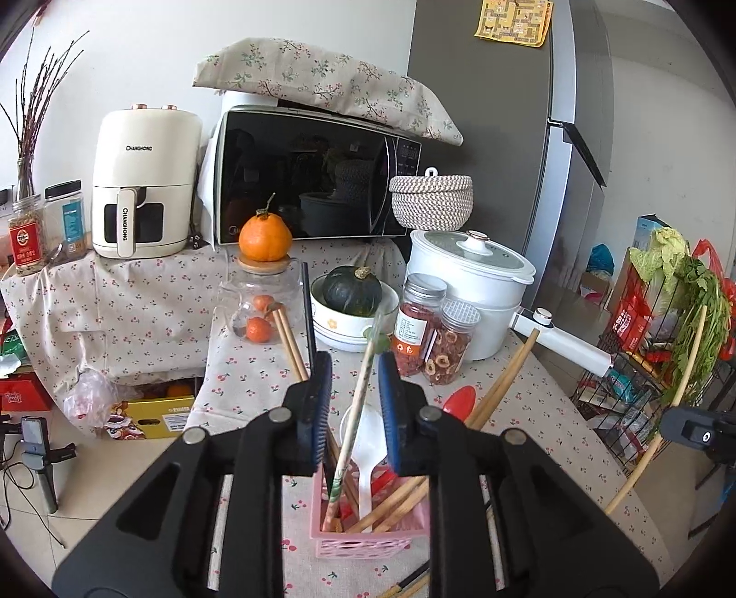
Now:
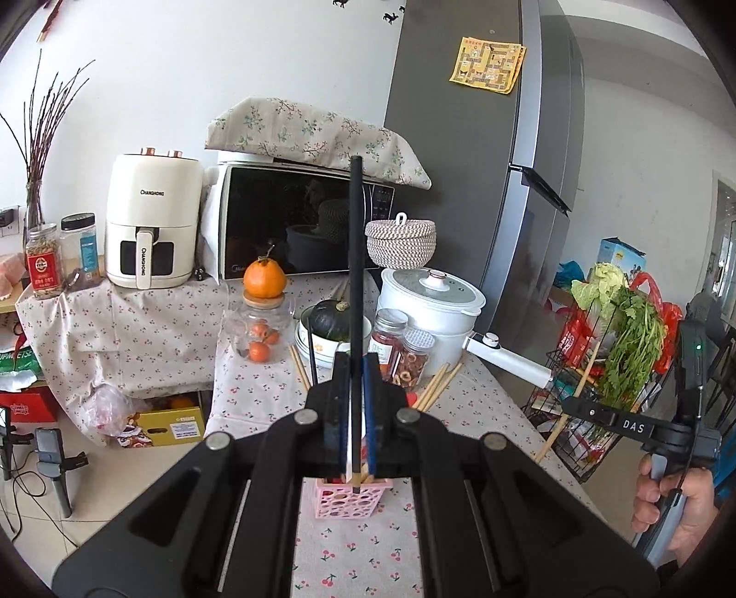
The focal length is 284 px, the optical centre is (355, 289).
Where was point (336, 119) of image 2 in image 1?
[351, 61]
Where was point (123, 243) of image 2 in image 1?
[107, 206]
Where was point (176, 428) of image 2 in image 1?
[169, 419]
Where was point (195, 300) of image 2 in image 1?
[189, 271]
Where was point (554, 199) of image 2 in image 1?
[593, 169]
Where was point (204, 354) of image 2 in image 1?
[201, 335]
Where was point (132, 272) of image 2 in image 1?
[115, 238]
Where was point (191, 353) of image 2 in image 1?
[185, 334]
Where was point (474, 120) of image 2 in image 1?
[505, 75]
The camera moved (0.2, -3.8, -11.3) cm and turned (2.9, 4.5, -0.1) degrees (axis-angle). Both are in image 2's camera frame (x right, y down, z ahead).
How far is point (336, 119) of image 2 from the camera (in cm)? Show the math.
In image 1: (351, 61)
Lens distortion: too large to triangulate
Depth ≈ 53.7 cm
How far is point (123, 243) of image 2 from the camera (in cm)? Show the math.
In image 1: (107, 206)
Lens distortion: too large to triangulate
Depth ≈ 43.1 cm
